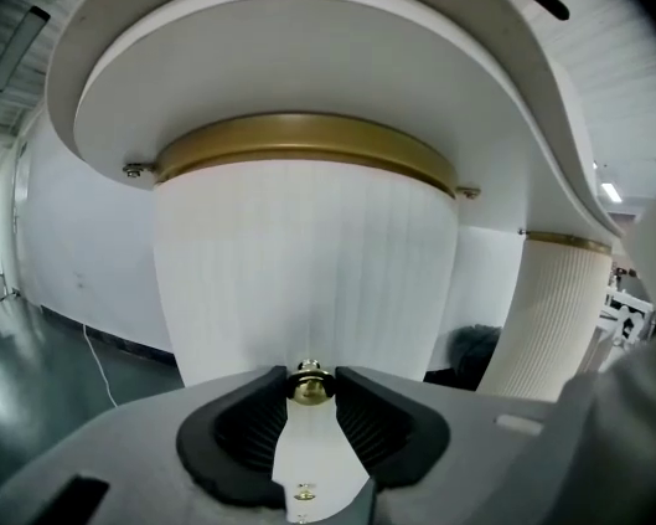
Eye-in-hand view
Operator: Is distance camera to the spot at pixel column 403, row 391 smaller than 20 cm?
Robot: yes
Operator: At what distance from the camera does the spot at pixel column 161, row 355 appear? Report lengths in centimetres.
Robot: Depth: 65.1 cm.
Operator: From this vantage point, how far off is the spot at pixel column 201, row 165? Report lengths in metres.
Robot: It's about 0.096 m away.
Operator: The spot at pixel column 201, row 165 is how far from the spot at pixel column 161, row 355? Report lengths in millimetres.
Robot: Roughly 1053 mm in a straight line.
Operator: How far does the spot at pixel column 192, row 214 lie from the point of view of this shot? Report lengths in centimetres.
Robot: It's 9.7 cm away.
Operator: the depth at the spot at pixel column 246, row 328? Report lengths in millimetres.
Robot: 100 mm from the camera.
